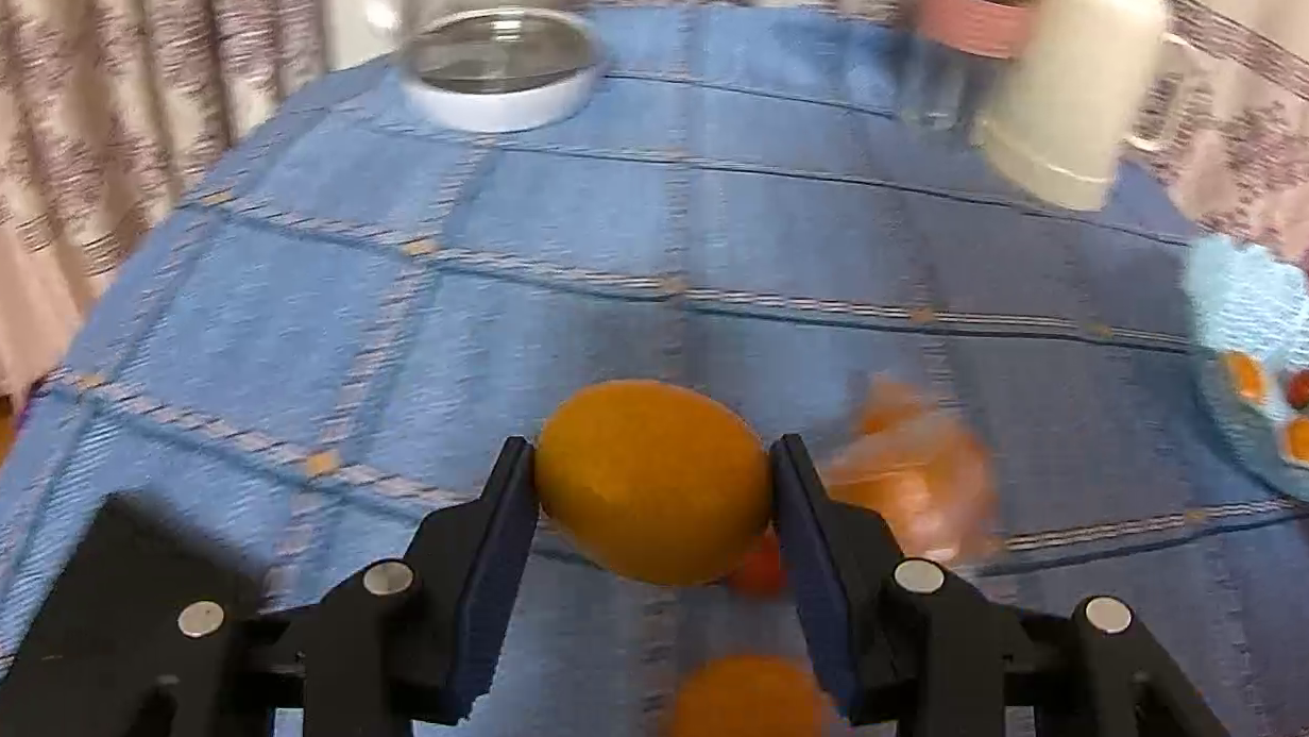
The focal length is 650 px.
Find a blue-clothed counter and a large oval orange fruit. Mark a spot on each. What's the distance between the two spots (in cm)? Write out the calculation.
Blue-clothed counter: pixel (556, 265), depth: about 31.1 cm
Large oval orange fruit: pixel (653, 483), depth: about 10.4 cm
Offset in the image plane: about 6.2 cm
Depth offset = 31.1 - 10.4 = 20.7 cm
Distance = sqrt(offset in the image plane^2 + depth offset^2) = sqrt(6.2^2 + 20.7^2) = 21.6 cm
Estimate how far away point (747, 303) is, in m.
0.303
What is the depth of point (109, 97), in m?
0.555
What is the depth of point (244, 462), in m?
0.202
